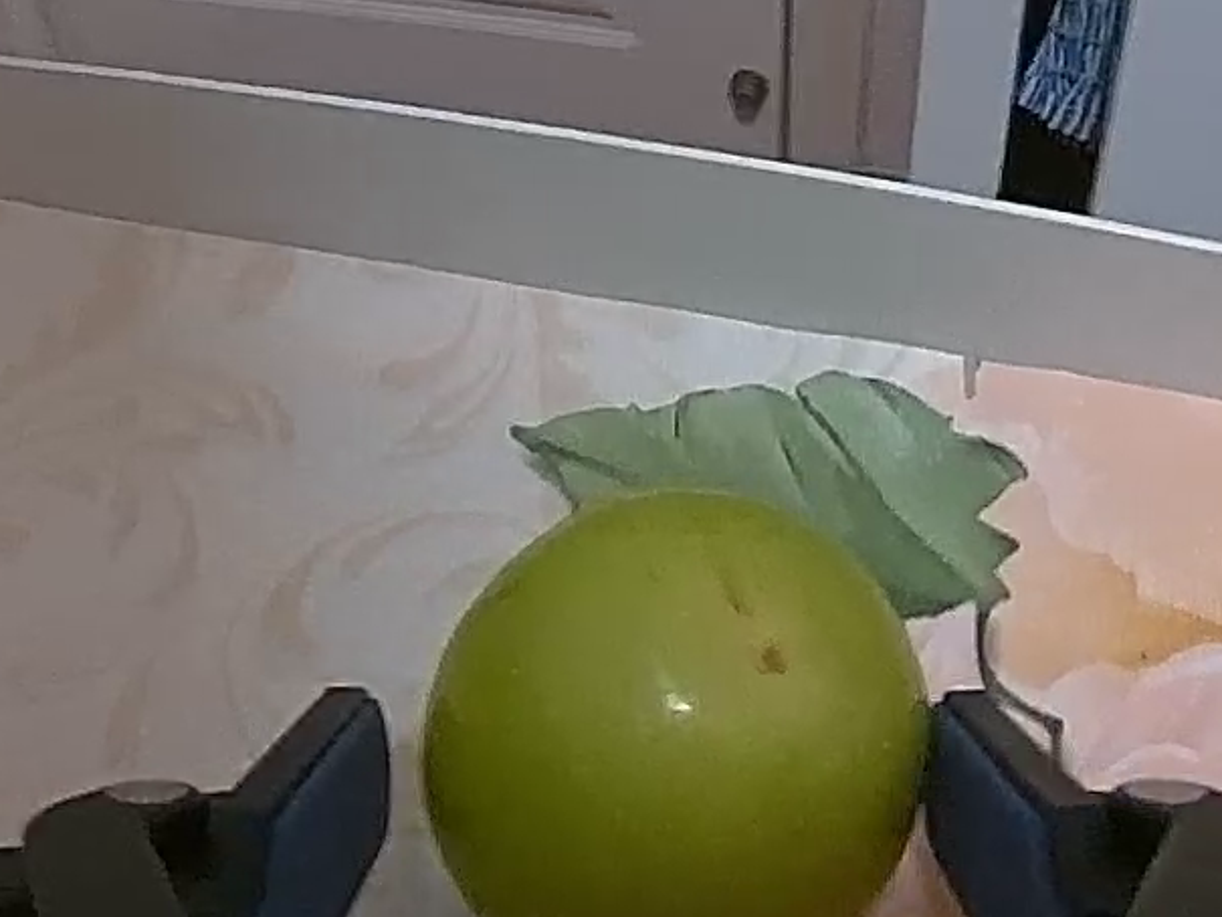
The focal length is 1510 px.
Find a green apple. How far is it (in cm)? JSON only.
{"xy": [675, 732], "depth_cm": 11.9}
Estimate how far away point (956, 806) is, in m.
0.120
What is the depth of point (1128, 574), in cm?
19.1
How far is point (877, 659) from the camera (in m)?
0.127
